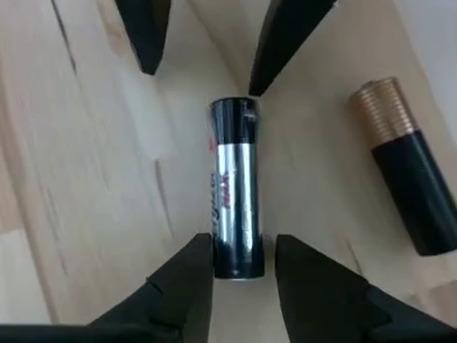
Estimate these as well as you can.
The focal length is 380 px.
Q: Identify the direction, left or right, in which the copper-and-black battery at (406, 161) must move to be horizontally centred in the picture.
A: Left
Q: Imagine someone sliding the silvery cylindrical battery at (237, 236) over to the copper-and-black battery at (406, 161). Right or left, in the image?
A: Right
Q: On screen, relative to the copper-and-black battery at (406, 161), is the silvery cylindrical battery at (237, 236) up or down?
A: Down
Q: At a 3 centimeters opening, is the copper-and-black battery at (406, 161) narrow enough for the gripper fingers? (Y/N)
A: Y
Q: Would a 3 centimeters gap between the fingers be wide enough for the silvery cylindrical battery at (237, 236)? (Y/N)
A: Y
